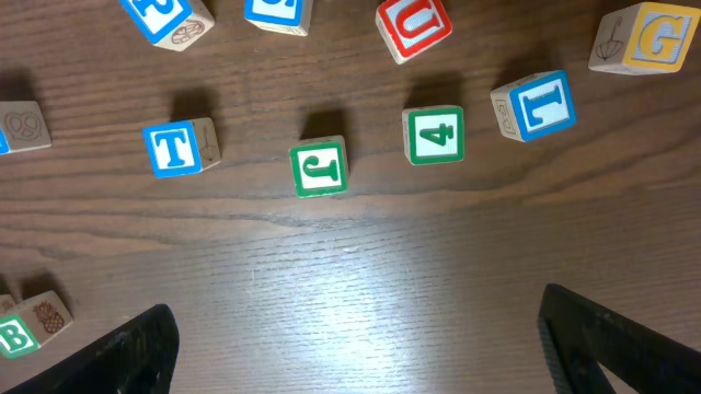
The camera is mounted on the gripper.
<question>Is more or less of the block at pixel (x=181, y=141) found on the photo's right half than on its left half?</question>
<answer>Less.</answer>
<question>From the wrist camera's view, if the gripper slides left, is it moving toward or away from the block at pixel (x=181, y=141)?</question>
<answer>Toward.</answer>
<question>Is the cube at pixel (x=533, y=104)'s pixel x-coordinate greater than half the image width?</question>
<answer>Yes.</answer>
